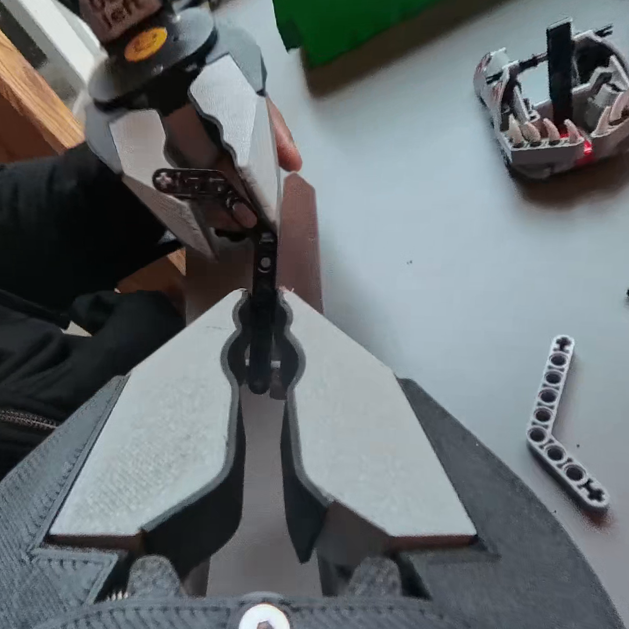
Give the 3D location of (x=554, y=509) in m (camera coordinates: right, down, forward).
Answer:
(0.080, 0.068, 0.157)

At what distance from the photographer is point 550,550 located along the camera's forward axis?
0.066 m

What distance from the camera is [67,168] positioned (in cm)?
33.5

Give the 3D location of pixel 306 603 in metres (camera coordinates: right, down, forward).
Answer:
(-0.002, 0.035, 0.051)

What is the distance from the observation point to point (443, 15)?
0.393m

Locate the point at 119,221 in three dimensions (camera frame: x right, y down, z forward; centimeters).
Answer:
(-16.8, -7.7, 35.3)

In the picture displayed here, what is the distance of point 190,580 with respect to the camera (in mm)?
184

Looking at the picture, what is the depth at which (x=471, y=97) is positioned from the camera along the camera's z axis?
1.024 ft

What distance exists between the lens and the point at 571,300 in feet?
0.658

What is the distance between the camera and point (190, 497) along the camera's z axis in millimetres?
65

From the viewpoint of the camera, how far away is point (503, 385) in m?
0.190

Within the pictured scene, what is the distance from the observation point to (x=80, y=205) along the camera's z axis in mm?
336
